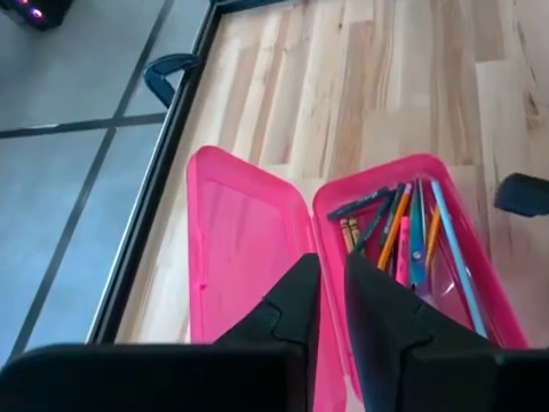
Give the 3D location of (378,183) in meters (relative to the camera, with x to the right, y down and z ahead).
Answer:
(0.118, -0.025, 0.414)

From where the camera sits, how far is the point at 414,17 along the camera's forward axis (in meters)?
0.518

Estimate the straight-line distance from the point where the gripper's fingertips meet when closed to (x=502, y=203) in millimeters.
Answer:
234

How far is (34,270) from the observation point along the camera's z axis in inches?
78.20

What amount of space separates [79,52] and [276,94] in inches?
118.97

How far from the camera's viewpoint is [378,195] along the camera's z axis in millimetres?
403

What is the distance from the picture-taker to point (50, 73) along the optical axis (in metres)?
2.972

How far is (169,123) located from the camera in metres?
0.593

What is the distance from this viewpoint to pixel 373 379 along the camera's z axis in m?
0.077

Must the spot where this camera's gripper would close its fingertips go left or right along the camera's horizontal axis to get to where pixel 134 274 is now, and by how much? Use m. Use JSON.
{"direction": "left", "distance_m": 0.199}

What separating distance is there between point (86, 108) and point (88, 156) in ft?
1.543

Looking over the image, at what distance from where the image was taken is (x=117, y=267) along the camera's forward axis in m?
0.494

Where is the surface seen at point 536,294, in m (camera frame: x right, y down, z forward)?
(0.234, 0.079, 0.309)

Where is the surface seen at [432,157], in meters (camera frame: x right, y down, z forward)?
(0.175, -0.054, 0.396)

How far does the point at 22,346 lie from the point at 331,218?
1.935 m

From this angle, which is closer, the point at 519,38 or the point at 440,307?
the point at 440,307

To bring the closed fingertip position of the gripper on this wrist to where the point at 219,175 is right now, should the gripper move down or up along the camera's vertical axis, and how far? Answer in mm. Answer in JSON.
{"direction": "up", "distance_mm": 46}

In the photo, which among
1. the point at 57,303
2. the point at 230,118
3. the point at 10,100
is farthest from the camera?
the point at 10,100

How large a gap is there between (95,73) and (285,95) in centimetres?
265.1

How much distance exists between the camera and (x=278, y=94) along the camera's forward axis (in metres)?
0.550

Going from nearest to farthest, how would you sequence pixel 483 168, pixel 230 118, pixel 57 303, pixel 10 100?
pixel 483 168 → pixel 230 118 → pixel 57 303 → pixel 10 100

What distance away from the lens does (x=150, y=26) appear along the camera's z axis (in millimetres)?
2750

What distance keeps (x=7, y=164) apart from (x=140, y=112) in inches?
41.20

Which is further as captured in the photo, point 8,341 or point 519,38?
point 8,341

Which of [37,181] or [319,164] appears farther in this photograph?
[37,181]

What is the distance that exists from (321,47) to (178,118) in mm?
248

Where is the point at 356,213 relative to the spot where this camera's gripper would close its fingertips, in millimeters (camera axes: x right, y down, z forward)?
(74, -12, 300)
